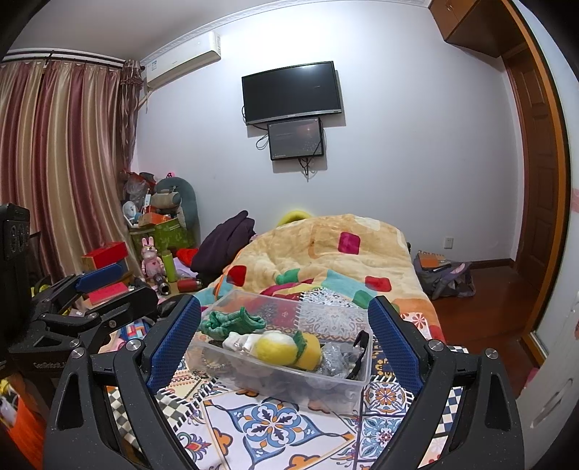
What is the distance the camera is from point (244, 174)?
5.698ft

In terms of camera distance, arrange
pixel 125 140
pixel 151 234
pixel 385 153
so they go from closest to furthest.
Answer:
pixel 385 153, pixel 151 234, pixel 125 140

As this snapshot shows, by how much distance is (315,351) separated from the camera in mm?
244

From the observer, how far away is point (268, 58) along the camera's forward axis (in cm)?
137.2

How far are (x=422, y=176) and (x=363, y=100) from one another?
2.349ft

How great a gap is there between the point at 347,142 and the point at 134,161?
212.1 cm

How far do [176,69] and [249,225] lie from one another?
1784 mm

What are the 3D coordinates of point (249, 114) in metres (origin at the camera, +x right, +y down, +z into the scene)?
(-0.254, -0.961, 1.501)

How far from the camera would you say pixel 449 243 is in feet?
4.840

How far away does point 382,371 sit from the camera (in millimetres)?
274

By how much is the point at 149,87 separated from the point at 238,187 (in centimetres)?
159.1

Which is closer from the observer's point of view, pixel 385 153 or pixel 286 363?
pixel 286 363

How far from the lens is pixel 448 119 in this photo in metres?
1.178

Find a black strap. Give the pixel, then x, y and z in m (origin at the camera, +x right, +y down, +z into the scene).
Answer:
(362, 341), at (0.104, 0.132, 0.258)

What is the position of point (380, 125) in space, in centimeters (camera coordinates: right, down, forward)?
(70.3, -82.9, 136.5)

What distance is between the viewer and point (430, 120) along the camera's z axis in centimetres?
123.3

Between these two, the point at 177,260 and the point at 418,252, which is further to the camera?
the point at 418,252

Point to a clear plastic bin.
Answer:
[290,383]

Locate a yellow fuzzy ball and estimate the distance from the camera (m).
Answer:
[278,346], 0.224 m

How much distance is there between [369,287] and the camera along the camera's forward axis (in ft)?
2.087

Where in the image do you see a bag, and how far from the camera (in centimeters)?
(445,275), 116.9 centimeters
